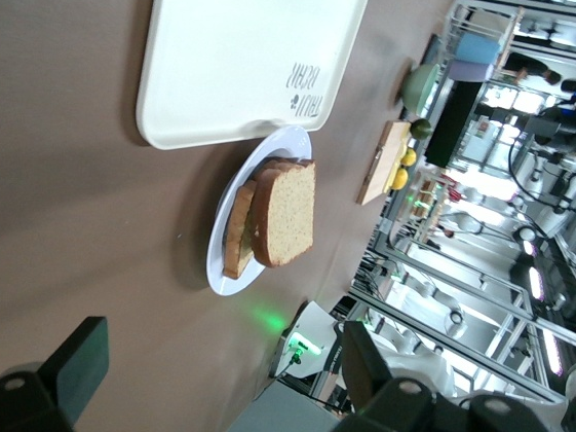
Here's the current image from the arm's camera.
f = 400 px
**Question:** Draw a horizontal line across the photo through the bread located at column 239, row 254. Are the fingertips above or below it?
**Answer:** In the photo, the fingertips are below the bread located at column 239, row 254.

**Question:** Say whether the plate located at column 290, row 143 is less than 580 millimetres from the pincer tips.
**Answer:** Yes

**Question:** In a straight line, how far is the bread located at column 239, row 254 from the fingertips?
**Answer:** 0.264 metres in a straight line.

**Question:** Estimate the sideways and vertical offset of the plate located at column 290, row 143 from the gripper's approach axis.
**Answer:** It's 0.055 metres right and 0.089 metres up.

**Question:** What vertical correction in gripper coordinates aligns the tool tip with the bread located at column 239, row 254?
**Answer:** The gripper should go 0.030 metres down.

